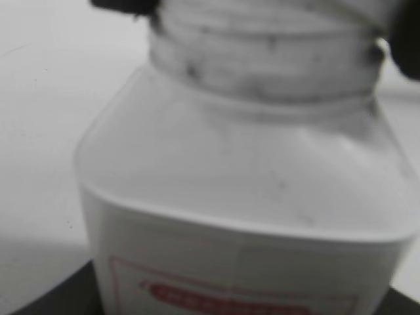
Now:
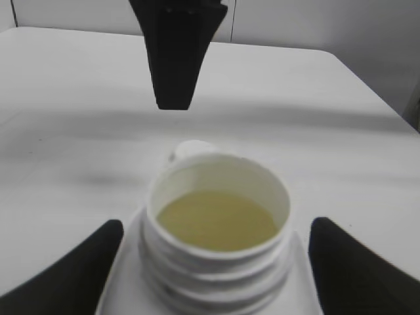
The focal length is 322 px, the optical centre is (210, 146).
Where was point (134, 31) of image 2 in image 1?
out of view
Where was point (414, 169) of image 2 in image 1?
out of view
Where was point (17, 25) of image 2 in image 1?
out of view
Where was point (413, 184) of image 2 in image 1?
out of view
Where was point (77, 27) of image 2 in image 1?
out of view
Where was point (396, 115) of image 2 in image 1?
out of view
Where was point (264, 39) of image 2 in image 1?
out of view
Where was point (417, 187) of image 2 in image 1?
out of view
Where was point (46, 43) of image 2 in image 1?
out of view
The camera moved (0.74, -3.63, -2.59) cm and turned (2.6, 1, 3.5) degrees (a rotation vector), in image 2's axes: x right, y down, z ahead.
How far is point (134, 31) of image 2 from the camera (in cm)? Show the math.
In image 1: out of view, so can't triangulate
Depth by eye ≈ 60.1 cm
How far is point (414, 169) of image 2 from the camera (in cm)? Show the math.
In image 1: out of view, so can't triangulate
Depth by eye ≈ 30.6 cm
